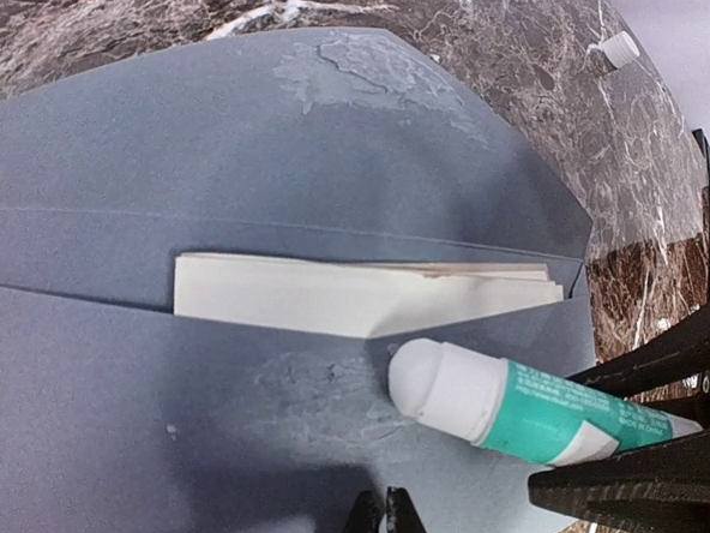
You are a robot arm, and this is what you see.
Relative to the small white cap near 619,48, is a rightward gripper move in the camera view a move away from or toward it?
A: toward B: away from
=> A
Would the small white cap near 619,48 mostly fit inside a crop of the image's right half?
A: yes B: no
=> A
